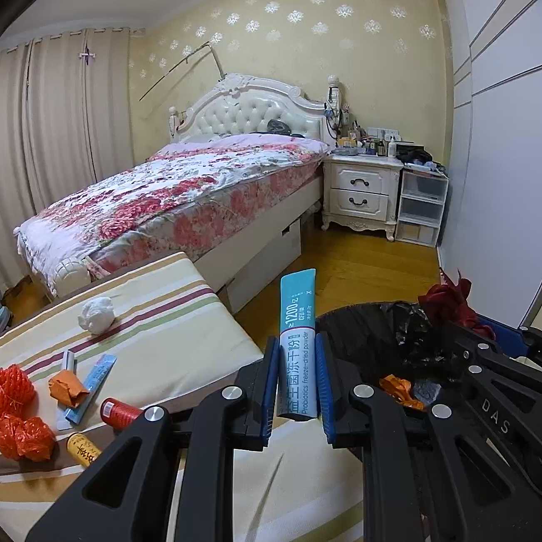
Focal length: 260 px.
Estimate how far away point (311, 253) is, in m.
1.601
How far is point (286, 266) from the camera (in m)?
1.468
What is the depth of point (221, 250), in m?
0.898
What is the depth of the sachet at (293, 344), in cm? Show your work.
Actual size ≈ 1.6 cm
Edges: (280, 345), (315, 344)
Apparent size = √((315 − 280)² + (345 − 344)²) = 35 px
Depth = focal length × actual size / apparent size = 260 × 1.6 / 35 = 11.9 cm
